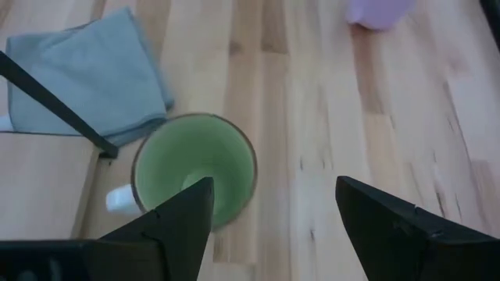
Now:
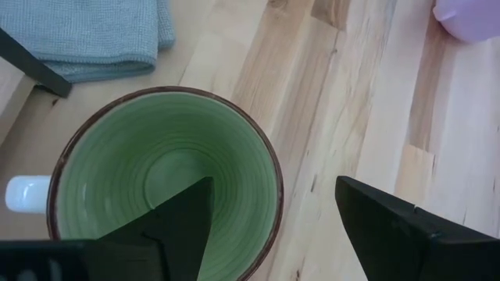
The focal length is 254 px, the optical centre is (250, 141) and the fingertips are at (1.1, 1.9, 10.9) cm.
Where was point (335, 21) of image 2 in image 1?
[279, 48]
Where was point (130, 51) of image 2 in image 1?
[149, 113]
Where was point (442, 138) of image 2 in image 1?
[392, 101]
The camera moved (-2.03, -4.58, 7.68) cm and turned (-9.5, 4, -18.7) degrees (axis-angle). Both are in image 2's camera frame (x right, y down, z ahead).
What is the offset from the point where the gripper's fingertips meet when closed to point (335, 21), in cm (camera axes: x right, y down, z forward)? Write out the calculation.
Match in image 1: (279, 48)
Lens distortion: small
With the camera's turn undone = (279, 48) rotated by (9.5, -4, 18.7) degrees = (300, 11)
Shift in x = 300 - 335 = -35 px
Pixels from centre = 300 - 250 = 50 px
Depth = (focal length · move right - pixels from centre · move ahead) / shift = (254 · (-2.03) - 50 · 7.68) / (-35) = (-515.62 - 384) / (-35) = -899.62 / (-35) = 25.7 cm
Right of the camera = (x - centre x) · depth / focal length = (335 - 250) · 25.7 / 254 = 8.6 cm
Down from the camera = (y - centre y) · depth / focal length = (21 - 141) · 25.7 / 254 = -12.1 cm
From the fingertips = (right, down, depth) - fingertips = (8.6, -12.1, 25.7) - (1.1, 1.9, 10.9) = (7.5, -14.0, 14.8) cm
Would the fingertips close on that exact spot? no
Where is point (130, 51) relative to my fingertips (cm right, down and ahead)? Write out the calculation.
Match in image 1: (149, 113)
Lens distortion: small
With the camera's turn undone = (149, 113) rotated by (9.5, -4, 18.7) degrees = (146, 32)
Shift in y = 32 - 51 = -19 px
Pixels from centre = 32 - 141 = -109 px
Depth = (focal length · move down - pixels from centre · move ahead) / shift = (254 · (-4.58) - (-109) · 7.68) / (-19) = (-1163.32 - (-837.12)) / (-19) = -326.2 / (-19) = 17.2 cm
Right of the camera = (x - centre x) · depth / focal length = (130 - 250) · 17.2 / 254 = -8.1 cm
Down from the camera = (y - centre y) · depth / focal length = (51 - 141) · 17.2 / 254 = -6.1 cm
From the fingertips = (right, down, depth) - fingertips = (-8.1, -6.1, 17.2) - (1.1, 1.9, 10.9) = (-9.2, -8.0, 6.3) cm
Would the fingertips close on that exact spot? no
